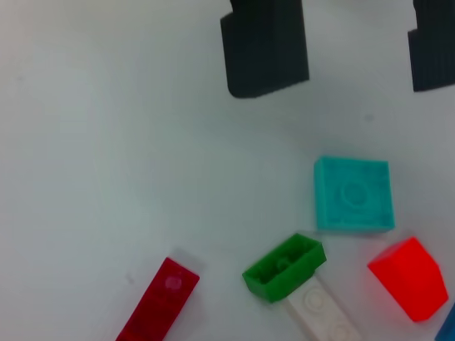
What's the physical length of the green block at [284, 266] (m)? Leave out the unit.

0.034

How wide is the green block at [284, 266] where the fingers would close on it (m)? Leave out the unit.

0.019

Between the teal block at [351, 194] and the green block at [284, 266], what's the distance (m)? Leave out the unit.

0.046

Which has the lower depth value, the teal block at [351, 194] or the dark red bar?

dark red bar

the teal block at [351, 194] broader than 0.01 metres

yes

